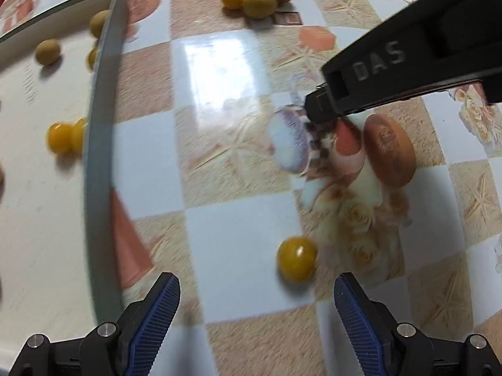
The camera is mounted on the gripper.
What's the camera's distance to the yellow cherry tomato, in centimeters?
About 13.1 cm
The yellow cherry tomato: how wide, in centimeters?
About 2.1 cm
